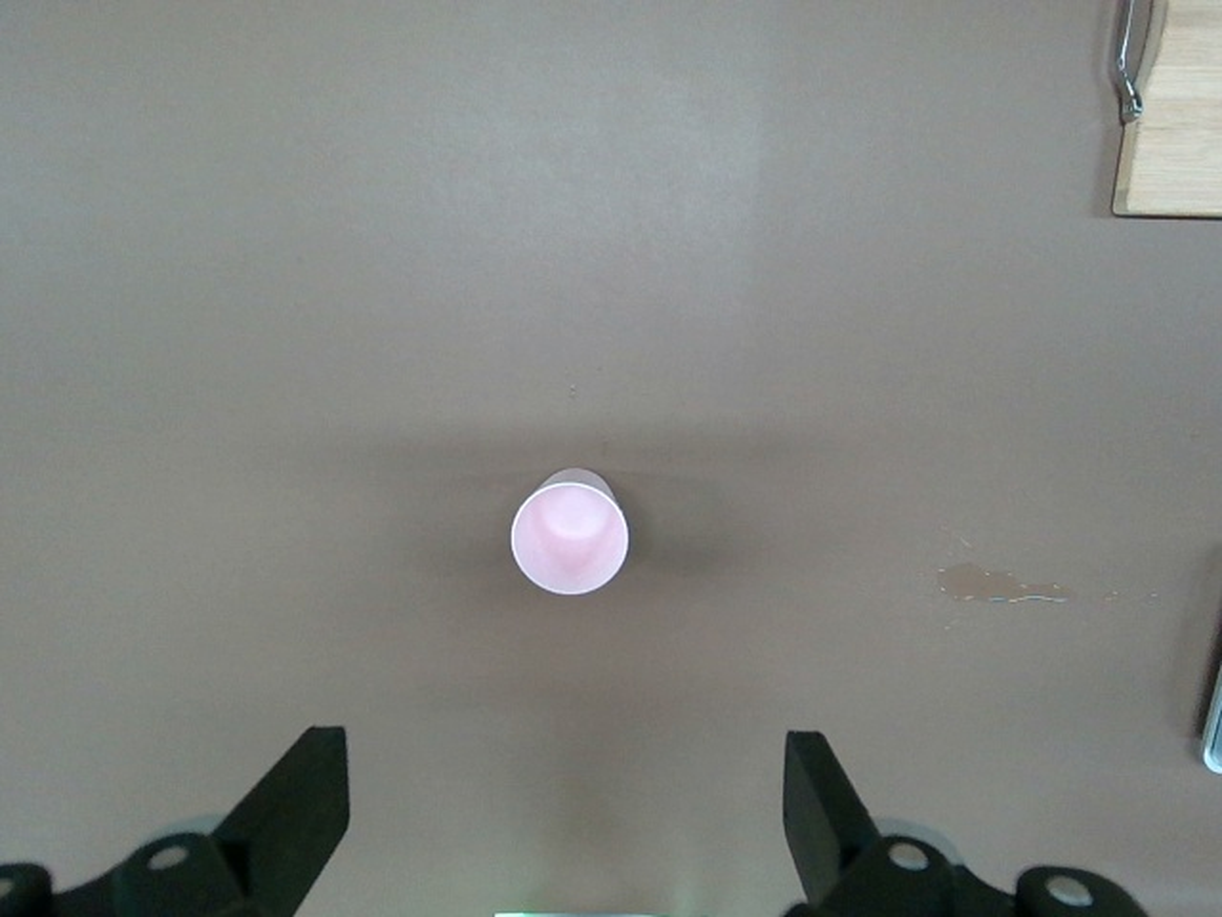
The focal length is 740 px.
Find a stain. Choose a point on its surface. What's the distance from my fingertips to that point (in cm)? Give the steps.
Where the fingertips would meet: at (570, 746), depth ~ 16.4 cm
Stain: at (965, 581), depth ~ 58.5 cm
Forward = object depth - fingertip depth = 58.5 - 16.4 = 42.1 cm
Right of the fingertips ~ 28.7 cm
Down from the fingertips ~ 2.9 cm
Straight-line distance = sqrt(forward**2 + right**2 + down**2) = sqrt(42.1**2 + 28.7**2 + 2.9**2) = 51.0 cm
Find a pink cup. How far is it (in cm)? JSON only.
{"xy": [569, 526], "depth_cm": 56.2}
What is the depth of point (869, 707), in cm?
61.3
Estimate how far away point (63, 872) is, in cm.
64.0
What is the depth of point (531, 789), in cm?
62.8
